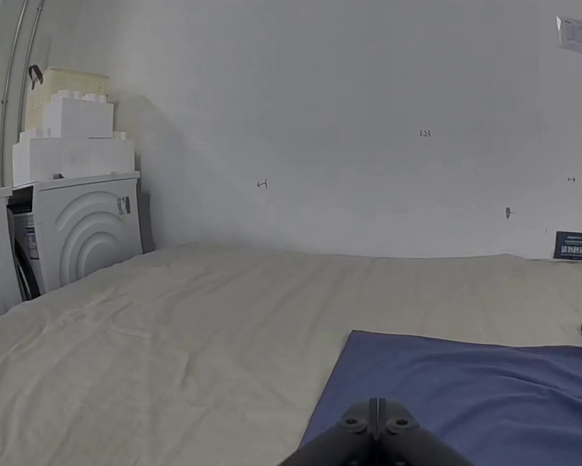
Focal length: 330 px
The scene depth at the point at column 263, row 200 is 135.9 cm.
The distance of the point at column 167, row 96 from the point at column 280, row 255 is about 97.5 cm.
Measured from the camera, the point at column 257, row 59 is 127.6 cm away.
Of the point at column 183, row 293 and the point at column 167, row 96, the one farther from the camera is the point at column 167, row 96.
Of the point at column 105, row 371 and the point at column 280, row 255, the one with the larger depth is the point at column 280, row 255.
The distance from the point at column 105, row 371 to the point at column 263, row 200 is 98.2 cm.
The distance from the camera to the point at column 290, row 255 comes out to 118.1 cm.
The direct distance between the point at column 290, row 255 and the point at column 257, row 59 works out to 83.8 cm.
